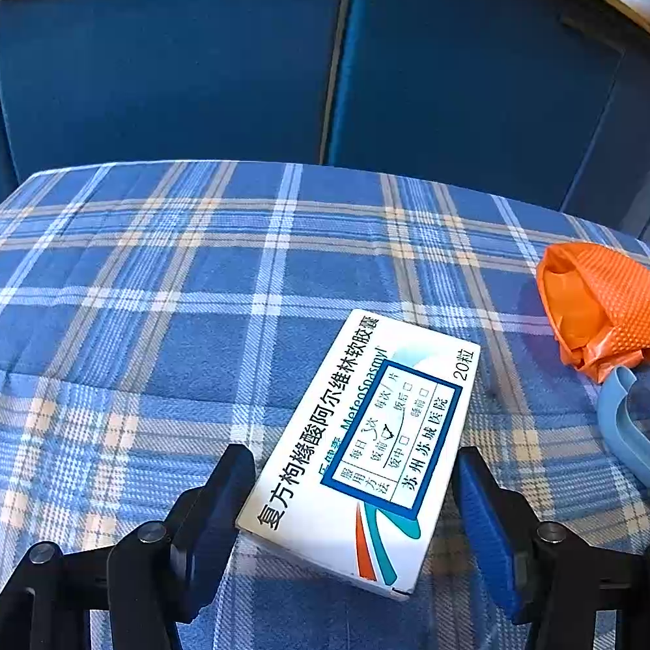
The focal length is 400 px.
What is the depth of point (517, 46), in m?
0.381
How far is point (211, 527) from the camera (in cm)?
8.1
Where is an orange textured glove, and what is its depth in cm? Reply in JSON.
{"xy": [609, 310], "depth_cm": 15.6}
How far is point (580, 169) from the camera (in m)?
0.587
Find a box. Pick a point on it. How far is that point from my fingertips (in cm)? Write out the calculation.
Where the fingertips would meet: pixel (355, 452), depth ~ 13.1 cm
Box: pixel (349, 492), depth ~ 10.3 cm
Ahead = object depth - fingertip depth = 10.3 - 13.1 = -2.8 cm
Right of the fingertips ~ -0.2 cm
Down from the fingertips ~ 0.4 cm
Distance = sqrt(ahead**2 + right**2 + down**2) = sqrt((-2.8)**2 + (-0.2)**2 + 0.4**2) = 2.8 cm
